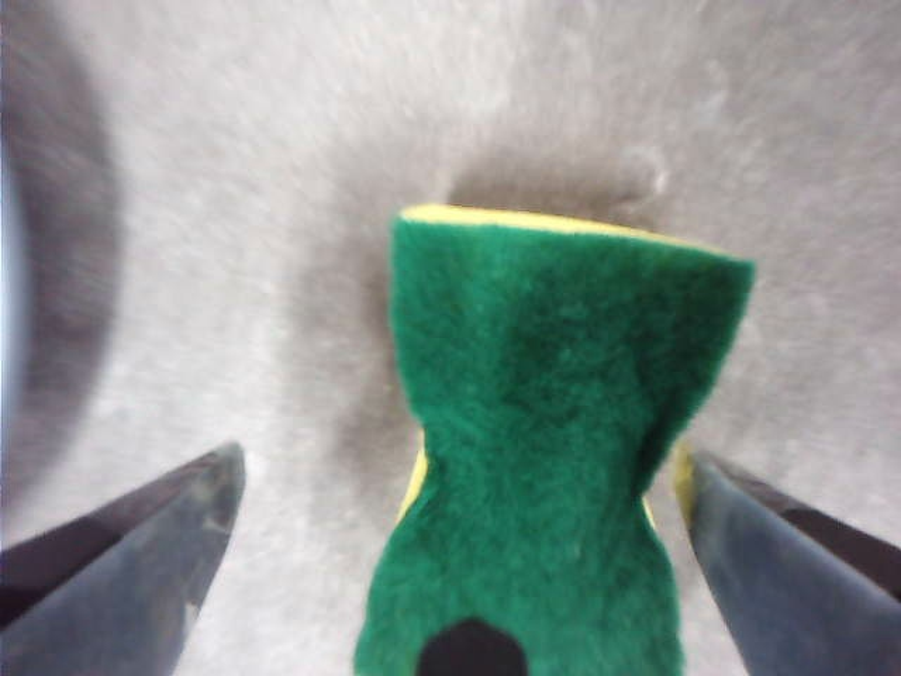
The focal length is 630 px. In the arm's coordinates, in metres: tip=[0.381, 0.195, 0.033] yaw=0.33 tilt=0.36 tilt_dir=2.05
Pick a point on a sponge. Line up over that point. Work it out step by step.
Sponge: pixel (556, 424)
Going straight down, the gripper lands at: (461, 458)
Offset right in the picture ≈ 0.018 m
Offset up in the picture ≈ 0.011 m
Picture right, in the arm's axes = (cos(yaw), sin(yaw)) = (cos(0.33), sin(0.33)) = (0.946, 0.324)
Picture up, in the arm's axes = (-sin(yaw), cos(yaw)) = (-0.324, 0.946)
Move = offset right × picture right + offset up × picture up = 0.018 × (0.946, 0.324) + 0.011 × (-0.324, 0.946) = (0.013, 0.016) m
New position = tip + move = (0.381, 0.195) + (0.013, 0.016) = (0.394, 0.211) m
Length of the move = √(0.013² + 0.016²) = 0.021 m
Lined up to begin with (within 0.02 m)? 0.021 ≥ 0.02, so no
